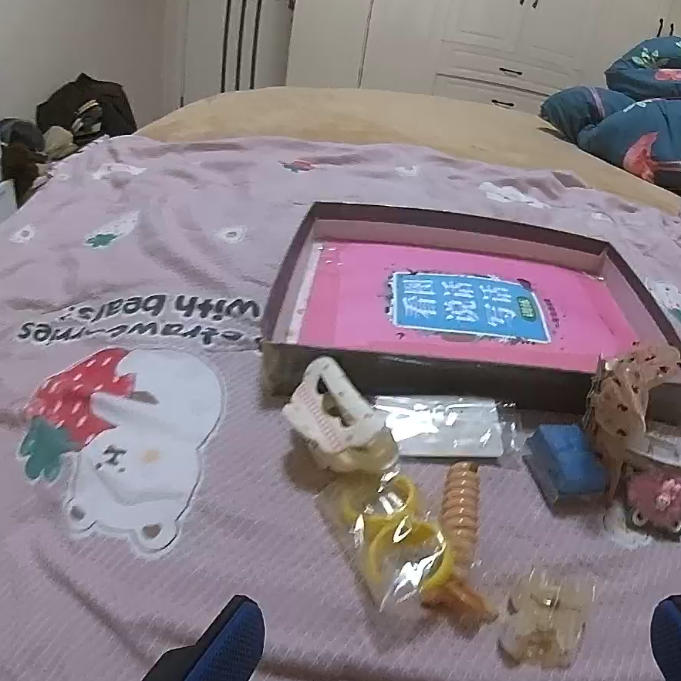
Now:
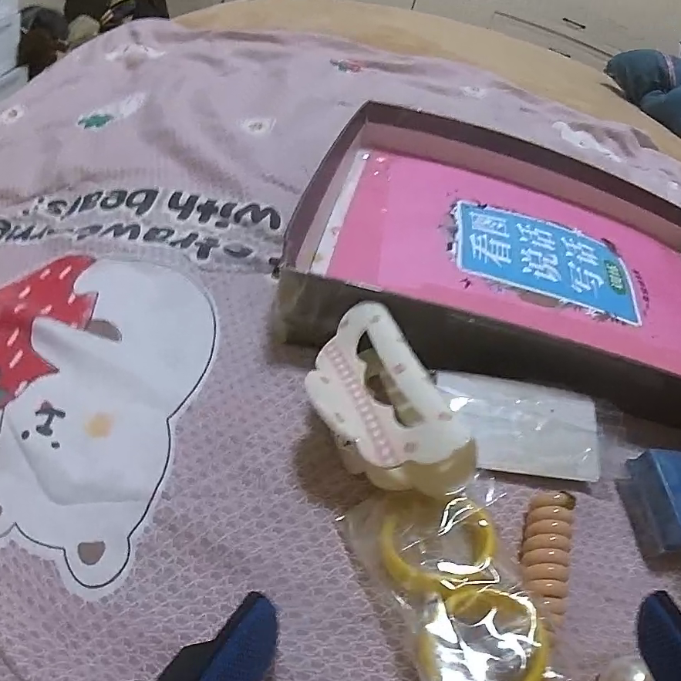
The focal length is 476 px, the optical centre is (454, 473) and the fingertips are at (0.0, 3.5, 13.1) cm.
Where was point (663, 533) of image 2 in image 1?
[556, 484]
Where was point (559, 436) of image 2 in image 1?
[467, 427]
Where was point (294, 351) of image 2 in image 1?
[279, 399]
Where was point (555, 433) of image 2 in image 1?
[464, 425]
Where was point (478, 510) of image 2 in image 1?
[404, 478]
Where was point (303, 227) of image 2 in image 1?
[275, 311]
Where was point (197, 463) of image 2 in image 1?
[219, 472]
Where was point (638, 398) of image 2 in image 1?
[546, 395]
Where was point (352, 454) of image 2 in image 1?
[318, 453]
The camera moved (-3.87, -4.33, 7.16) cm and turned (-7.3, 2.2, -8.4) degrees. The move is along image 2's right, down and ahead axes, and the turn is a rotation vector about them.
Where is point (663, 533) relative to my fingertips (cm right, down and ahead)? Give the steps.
Match in image 1: (556, 484)
Lens distortion: too large to triangulate
Estimated depth ≈ 17.5 cm
Right of the camera ≈ 8.3 cm
Down from the camera ≈ 2.4 cm
Offset = (right, down, depth) − fingertips = (8.3, 2.4, 17.5) − (0.0, 3.5, 13.1) = (8.3, -1.1, 4.4) cm
Is that point where the fingertips would close? no
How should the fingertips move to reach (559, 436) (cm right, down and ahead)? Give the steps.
Match in image 1: (467, 427)
Lens distortion: small
Corrected for the turn = (467, 427) rotated by (7.3, -2.2, 8.4) degrees = (460, 366)
Shift in x = 460 − 559 = -99 px
Pixels from centre = 460 − 454 = 6 px
Depth = (focal length × move right − pixels from centre × move ahead) ÷ shift = (476 × (-3.87) − 6 × 7.16) ÷ (-99) = (-1842.12 − 42.96) ÷ (-99) = -1885.08 ÷ (-99) = 19.0 cm
Right of the camera = (x − centre x) × depth ÷ focal length = (559 − 454) × 19.0 ÷ 476 = 4.2 cm
Down from the camera = (y − centre y) × depth ÷ focal length = (436 − 473) × 19.0 ÷ 476 = -1.5 cm
Offset = (right, down, depth) − fingertips = (4.2, -1.5, 19.0) − (0.0, 3.5, 13.1) = (4.2, -5.0, 5.9) cm
Is that point where the fingertips would close? no
